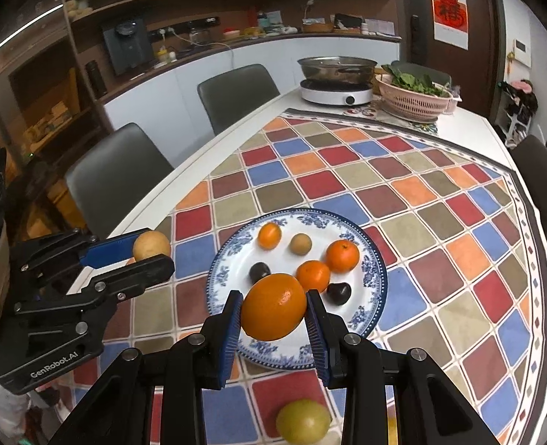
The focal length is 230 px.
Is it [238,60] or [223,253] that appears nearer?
[223,253]

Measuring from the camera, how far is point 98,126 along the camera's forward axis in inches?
31.62

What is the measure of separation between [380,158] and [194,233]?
1.253ft

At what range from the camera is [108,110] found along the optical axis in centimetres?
65.1

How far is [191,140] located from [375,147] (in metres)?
0.943

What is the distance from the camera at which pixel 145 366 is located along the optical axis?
61 mm

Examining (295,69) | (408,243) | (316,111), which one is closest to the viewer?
(408,243)

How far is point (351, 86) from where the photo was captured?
576 mm

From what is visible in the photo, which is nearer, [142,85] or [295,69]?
[142,85]

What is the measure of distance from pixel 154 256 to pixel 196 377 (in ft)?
0.266

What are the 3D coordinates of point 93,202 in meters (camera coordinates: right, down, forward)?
(-0.636, -0.082, 0.621)

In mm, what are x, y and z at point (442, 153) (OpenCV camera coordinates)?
(398, -169, 412)

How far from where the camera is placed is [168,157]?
0.988 metres

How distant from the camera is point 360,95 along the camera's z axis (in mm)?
577

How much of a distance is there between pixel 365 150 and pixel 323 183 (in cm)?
15.4

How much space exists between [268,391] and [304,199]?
281mm

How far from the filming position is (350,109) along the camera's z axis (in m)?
0.613

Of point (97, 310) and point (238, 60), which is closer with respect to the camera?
point (97, 310)

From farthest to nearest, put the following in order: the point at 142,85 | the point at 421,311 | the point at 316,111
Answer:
the point at 142,85 → the point at 316,111 → the point at 421,311

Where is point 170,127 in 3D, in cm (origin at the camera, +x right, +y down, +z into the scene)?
(-48.9, -45.9, 94.7)

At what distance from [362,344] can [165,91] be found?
114.5 cm

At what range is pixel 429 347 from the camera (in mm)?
180

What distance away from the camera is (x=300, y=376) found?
19.2 centimetres
